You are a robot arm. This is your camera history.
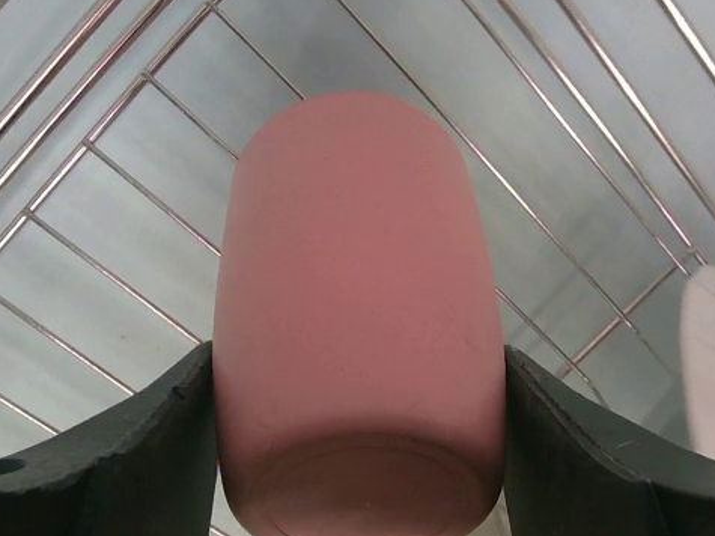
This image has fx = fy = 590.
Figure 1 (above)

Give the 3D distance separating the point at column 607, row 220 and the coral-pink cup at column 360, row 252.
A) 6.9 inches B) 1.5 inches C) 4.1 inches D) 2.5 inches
A
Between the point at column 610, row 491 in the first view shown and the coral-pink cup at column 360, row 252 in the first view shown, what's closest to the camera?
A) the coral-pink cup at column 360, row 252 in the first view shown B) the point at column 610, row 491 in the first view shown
B
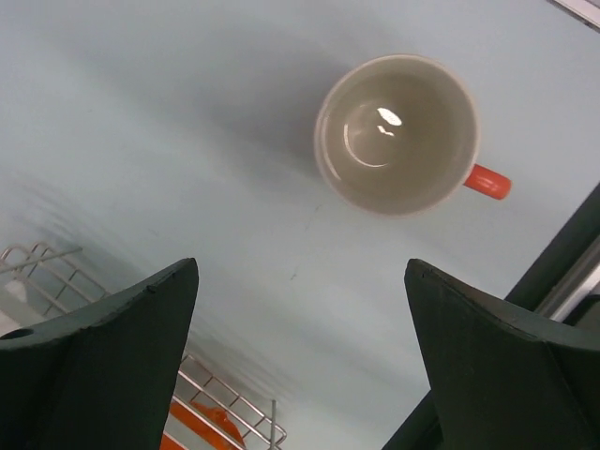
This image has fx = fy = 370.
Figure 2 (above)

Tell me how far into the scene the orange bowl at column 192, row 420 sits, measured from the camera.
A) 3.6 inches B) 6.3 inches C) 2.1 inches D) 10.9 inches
D
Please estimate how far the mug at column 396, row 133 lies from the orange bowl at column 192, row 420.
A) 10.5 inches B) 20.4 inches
A
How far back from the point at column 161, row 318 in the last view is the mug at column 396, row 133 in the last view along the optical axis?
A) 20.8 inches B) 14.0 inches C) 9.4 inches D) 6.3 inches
D
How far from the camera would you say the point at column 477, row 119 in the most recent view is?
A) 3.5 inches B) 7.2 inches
B
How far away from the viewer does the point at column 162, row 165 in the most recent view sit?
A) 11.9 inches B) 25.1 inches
A
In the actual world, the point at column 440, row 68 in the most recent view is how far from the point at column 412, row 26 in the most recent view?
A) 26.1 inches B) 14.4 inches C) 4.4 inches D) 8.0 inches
C
